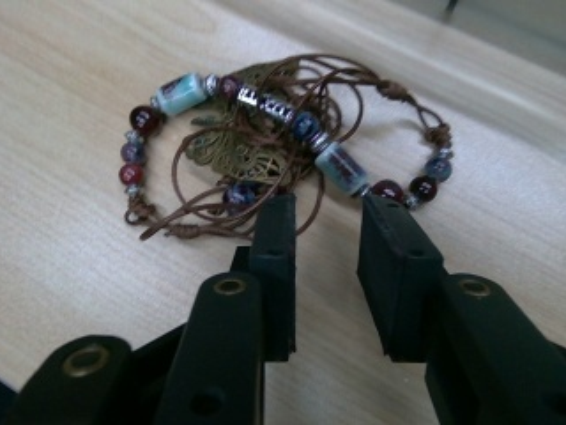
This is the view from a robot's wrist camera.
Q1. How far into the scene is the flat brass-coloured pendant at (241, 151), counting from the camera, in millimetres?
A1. Its depth is about 124mm.

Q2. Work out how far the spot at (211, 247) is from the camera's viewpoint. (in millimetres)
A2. I'd estimate 124mm.

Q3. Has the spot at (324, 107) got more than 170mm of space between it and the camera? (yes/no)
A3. No.

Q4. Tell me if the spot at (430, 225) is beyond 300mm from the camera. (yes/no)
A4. No.

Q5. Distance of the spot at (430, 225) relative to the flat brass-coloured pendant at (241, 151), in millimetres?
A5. I get 64mm.

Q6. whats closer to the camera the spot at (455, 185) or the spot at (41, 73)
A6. The spot at (455, 185) sits closer.

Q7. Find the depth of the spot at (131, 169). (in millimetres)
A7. About 126mm.

